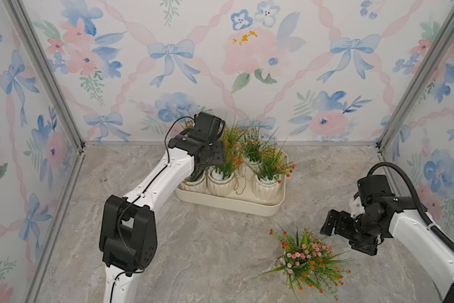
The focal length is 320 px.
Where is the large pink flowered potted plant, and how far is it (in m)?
(308, 262), 0.763 m
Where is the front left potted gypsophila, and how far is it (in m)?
(273, 161), 0.983 m
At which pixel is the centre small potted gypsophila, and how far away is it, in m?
(252, 144), 1.036 m
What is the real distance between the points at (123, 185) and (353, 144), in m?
0.879
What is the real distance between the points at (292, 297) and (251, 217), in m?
0.268
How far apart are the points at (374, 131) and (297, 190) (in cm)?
43.1
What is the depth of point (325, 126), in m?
1.213
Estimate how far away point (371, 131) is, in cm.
124.1
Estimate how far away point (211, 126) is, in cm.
77.2
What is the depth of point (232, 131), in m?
1.089
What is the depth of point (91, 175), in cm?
113.6
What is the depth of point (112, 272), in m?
0.600
